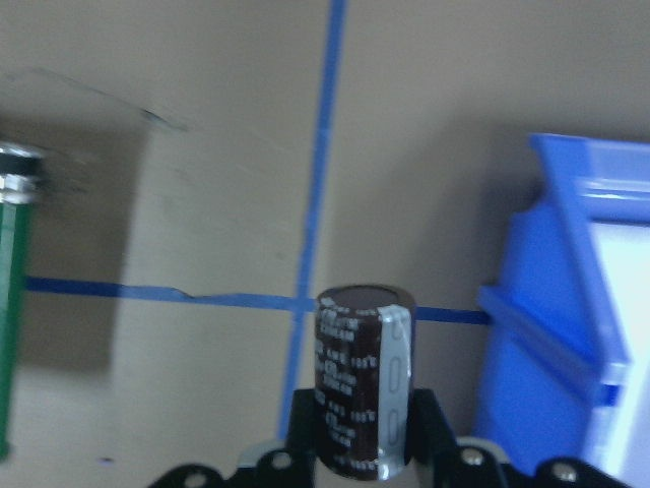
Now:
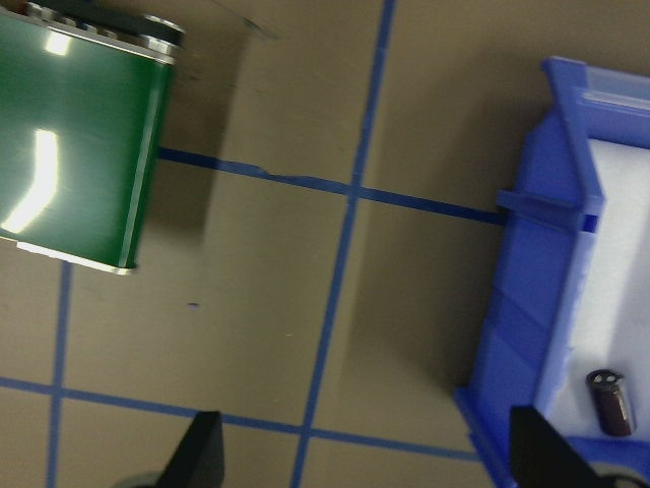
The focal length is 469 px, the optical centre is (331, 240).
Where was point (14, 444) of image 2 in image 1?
out of view
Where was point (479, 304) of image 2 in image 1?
hidden
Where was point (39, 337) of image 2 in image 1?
out of view
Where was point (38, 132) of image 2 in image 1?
out of view
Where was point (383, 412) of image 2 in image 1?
out of view
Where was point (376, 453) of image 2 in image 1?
out of view
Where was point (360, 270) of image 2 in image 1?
hidden
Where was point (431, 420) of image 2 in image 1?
out of view
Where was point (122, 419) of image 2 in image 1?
out of view
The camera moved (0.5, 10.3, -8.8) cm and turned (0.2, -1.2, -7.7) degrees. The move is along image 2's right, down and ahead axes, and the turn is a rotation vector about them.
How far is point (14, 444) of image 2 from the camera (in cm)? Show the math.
Match in image 1: out of view, so can't triangulate
Estimated depth ≈ 46.0 cm
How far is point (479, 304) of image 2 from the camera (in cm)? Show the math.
Match in image 1: hidden, so can't triangulate
Estimated depth ≈ 44.1 cm
